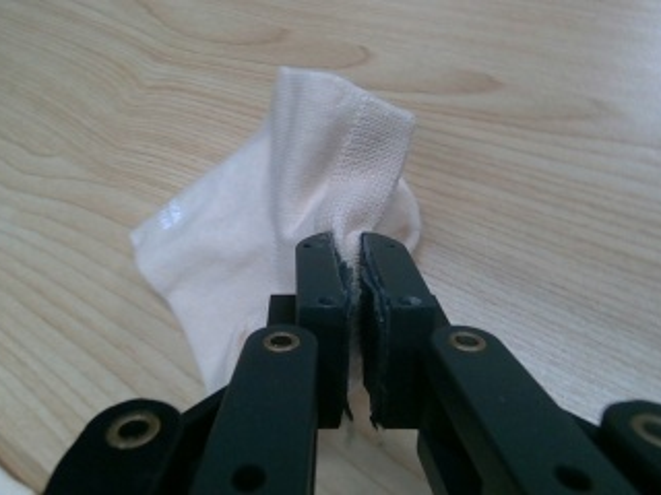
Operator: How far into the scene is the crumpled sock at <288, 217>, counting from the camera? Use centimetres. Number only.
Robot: 12
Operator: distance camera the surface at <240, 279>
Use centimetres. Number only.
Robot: 13
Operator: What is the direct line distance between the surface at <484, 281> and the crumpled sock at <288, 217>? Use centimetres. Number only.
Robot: 6
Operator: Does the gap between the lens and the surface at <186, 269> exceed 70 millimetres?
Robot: Yes
